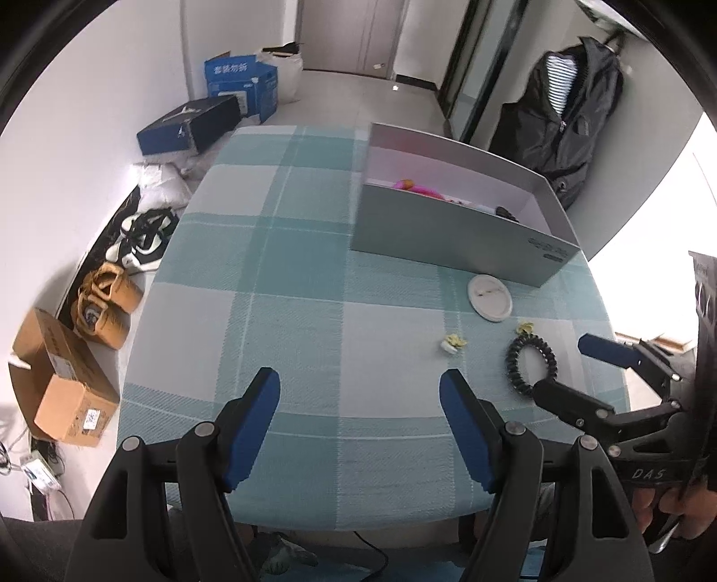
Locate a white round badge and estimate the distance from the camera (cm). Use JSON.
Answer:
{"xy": [490, 297], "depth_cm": 20.2}

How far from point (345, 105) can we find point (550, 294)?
158.6cm

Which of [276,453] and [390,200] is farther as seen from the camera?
[390,200]

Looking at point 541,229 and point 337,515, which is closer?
point 337,515

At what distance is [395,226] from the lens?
17.8 centimetres

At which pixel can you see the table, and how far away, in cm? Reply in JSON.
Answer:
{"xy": [291, 278], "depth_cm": 18.5}

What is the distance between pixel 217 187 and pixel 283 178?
6.5cm

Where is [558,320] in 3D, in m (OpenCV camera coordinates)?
(0.183, 0.014, 0.205)

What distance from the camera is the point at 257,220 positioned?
205 mm

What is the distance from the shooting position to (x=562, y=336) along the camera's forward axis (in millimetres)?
197

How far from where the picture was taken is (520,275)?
207 mm

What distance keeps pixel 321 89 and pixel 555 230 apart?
1.87m

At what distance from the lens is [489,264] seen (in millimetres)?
201

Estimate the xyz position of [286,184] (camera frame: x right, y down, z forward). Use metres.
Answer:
(-0.066, -0.111, 0.231)

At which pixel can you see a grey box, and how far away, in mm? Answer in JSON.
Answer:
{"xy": [448, 242], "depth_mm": 186}

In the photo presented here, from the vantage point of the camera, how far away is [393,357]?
0.17 metres

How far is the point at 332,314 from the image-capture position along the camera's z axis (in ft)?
0.58

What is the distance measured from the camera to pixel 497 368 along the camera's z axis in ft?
0.58

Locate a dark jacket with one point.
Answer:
(565, 117)

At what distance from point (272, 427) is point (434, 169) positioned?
246mm

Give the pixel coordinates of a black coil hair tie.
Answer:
(531, 361)

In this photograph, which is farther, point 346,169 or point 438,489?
point 346,169
